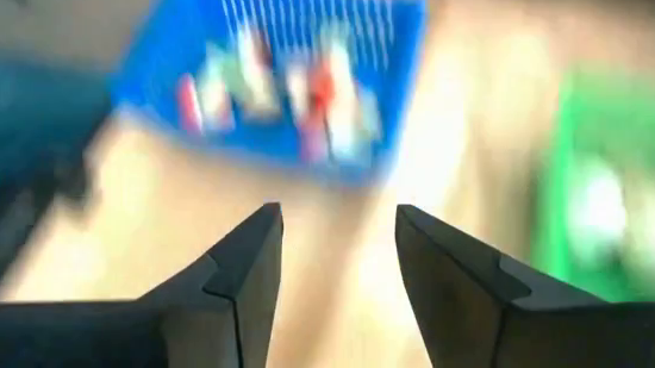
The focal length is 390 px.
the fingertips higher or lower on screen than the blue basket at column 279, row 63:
lower
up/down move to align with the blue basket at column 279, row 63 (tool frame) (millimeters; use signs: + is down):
-22
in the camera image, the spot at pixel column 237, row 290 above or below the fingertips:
below
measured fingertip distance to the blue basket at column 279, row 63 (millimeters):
177
